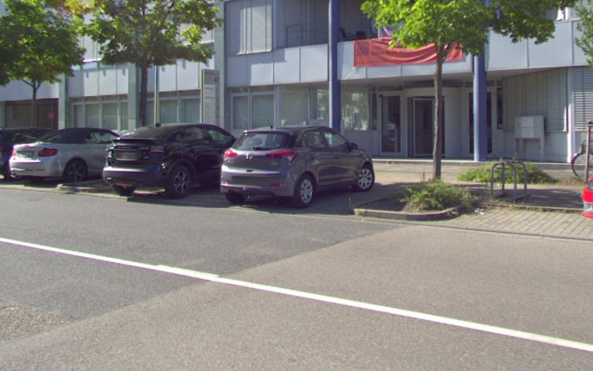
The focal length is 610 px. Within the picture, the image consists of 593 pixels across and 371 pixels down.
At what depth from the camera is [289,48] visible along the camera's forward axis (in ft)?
76.3

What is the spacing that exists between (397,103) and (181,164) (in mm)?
15562

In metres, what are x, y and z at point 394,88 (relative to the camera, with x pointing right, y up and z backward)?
(3.96, 3.80, -24.15)

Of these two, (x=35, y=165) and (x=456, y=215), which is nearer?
(x=456, y=215)

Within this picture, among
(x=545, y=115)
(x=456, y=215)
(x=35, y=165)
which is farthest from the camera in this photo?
(x=545, y=115)

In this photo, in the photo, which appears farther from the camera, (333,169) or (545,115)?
(545,115)

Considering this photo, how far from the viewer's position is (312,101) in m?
24.0

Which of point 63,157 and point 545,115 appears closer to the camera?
point 63,157

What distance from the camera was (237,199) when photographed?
1187cm

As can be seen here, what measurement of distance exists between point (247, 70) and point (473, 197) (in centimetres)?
1502

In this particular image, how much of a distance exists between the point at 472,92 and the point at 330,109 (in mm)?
5215

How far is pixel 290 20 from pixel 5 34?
33.2ft

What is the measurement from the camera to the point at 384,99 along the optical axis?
2537cm

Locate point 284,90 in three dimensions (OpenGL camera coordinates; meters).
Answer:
(-0.49, 3.67, -23.87)

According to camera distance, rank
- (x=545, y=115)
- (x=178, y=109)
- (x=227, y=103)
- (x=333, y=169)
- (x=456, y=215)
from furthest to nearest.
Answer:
(x=178, y=109) → (x=227, y=103) → (x=545, y=115) → (x=333, y=169) → (x=456, y=215)

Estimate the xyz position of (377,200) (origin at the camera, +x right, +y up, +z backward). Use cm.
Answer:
(154, -27, -1152)

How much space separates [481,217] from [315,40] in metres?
15.0

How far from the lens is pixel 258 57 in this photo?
23748 millimetres

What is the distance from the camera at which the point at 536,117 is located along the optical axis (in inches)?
742

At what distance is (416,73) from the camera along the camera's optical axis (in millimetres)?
19963

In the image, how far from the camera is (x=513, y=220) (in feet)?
31.6

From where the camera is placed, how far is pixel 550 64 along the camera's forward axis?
57.7 ft

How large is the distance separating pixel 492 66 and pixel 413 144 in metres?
4.70
